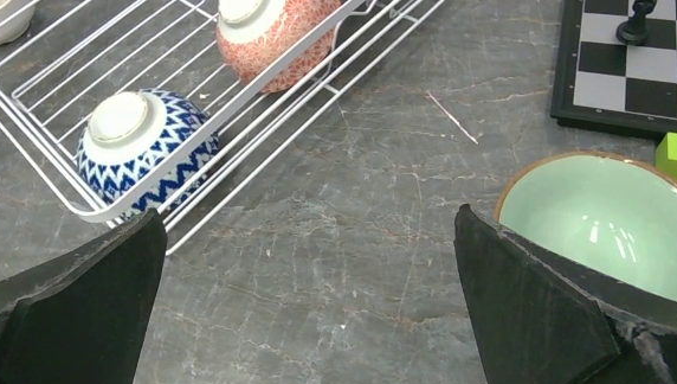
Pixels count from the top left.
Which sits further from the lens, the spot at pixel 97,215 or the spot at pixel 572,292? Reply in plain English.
The spot at pixel 97,215 is the more distant one.

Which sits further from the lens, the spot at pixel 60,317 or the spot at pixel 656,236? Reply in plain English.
The spot at pixel 656,236 is the more distant one.

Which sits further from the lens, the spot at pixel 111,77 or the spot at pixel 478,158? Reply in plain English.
The spot at pixel 111,77 is the more distant one.

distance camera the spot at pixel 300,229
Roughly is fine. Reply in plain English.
Its depth is about 0.39 meters.

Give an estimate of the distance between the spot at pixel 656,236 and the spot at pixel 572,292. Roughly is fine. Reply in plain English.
Around 0.27 meters, point to point.

